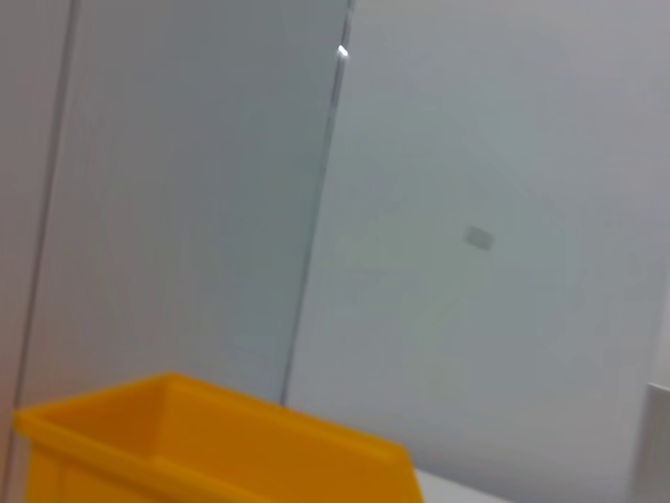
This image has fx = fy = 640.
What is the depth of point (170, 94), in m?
0.504
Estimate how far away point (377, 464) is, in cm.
40.8
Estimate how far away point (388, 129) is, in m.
0.771
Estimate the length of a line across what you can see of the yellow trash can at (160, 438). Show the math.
Real span ≈ 20.5 cm
Endpoints: (30, 438), (377, 438)
Span in pixels = 377 - 30 = 347 px
